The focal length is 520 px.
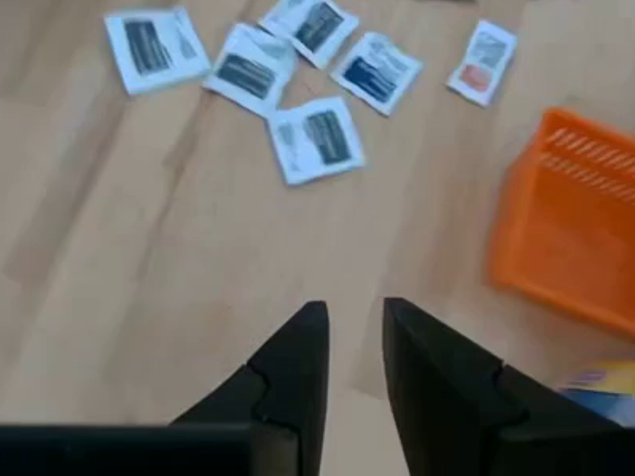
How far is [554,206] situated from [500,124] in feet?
0.22

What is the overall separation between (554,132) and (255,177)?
0.19m

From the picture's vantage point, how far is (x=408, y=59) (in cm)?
36.2

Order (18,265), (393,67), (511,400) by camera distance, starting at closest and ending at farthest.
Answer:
(511,400) → (18,265) → (393,67)

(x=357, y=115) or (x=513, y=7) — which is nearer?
(x=357, y=115)

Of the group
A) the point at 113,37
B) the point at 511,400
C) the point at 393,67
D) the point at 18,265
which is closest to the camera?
the point at 511,400

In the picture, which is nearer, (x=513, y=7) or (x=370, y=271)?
(x=370, y=271)

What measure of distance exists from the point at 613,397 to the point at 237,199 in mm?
234

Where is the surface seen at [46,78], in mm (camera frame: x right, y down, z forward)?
(-170, -100, 314)

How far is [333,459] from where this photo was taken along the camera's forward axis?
0.30 metres

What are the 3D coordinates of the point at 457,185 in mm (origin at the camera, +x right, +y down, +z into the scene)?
(94, -36, 350)

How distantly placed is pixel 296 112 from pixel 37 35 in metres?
0.17

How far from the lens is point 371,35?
35.4 cm

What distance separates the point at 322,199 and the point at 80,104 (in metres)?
0.16

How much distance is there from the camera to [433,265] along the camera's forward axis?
335 millimetres

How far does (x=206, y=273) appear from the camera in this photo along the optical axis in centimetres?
30.7

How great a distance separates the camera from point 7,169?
299mm

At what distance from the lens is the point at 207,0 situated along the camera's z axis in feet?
1.13

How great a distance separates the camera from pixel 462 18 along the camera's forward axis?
1.242 feet

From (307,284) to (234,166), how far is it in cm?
8.7

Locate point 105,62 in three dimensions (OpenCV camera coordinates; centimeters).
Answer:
(-13.6, -11.3, 32.3)

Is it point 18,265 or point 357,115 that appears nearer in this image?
point 18,265

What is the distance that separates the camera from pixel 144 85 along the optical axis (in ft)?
1.06
